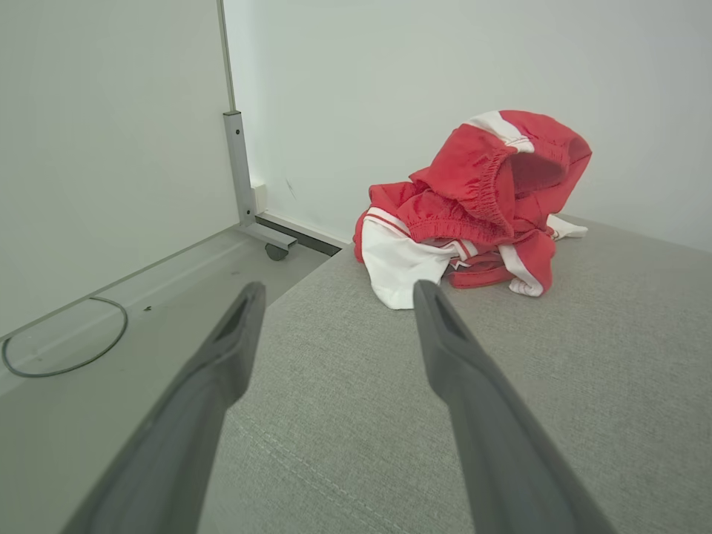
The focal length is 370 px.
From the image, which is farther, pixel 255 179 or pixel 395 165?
pixel 255 179

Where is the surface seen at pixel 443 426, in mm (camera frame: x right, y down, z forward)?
(57, 105, 244)

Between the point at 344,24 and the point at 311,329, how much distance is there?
0.67m

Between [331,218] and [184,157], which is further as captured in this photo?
[331,218]

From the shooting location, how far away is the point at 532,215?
0.32 m

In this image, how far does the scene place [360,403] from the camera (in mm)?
260

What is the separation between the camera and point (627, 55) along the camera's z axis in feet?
1.72

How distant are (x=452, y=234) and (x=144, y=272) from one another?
0.77 m

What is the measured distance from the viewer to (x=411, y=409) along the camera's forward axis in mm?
254

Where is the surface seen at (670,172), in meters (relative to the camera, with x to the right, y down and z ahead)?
(0.477, -0.144, 0.557)

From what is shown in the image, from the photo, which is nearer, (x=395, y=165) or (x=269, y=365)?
(x=269, y=365)

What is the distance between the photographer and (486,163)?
0.977ft

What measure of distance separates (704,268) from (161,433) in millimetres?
509

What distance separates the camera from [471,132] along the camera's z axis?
0.33 meters

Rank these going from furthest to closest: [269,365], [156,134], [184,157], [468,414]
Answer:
[184,157] > [156,134] > [269,365] > [468,414]

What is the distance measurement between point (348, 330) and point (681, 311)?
28.5cm

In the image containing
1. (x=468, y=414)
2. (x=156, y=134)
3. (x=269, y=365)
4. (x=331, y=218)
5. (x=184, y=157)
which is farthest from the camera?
(x=331, y=218)

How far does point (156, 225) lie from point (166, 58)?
337 millimetres

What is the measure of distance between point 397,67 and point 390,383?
2.098 ft

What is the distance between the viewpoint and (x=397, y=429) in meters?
0.25

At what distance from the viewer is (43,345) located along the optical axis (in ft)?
2.30

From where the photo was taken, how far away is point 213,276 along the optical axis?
93.3cm

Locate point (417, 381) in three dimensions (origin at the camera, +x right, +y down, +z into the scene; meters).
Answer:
(0.045, 0.083, 0.269)
